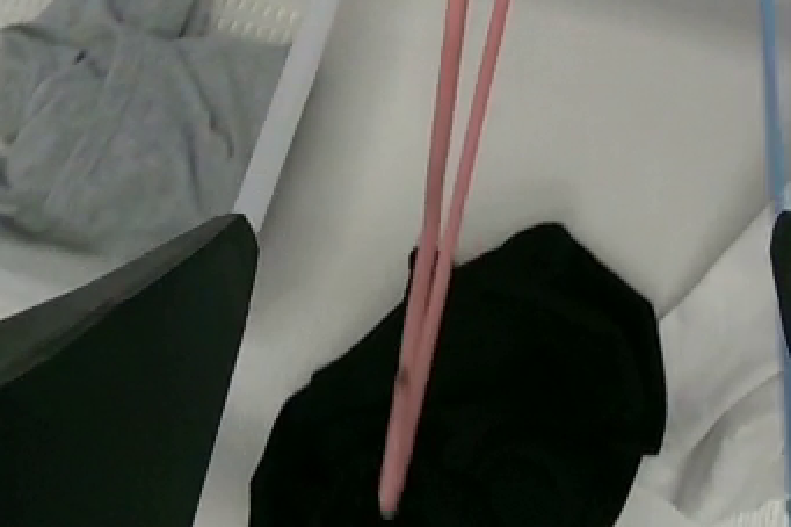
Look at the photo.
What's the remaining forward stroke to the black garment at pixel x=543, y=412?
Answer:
104 mm
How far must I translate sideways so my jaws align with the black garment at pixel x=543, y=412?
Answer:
15 mm right
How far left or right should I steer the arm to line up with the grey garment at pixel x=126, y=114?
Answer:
222 mm left
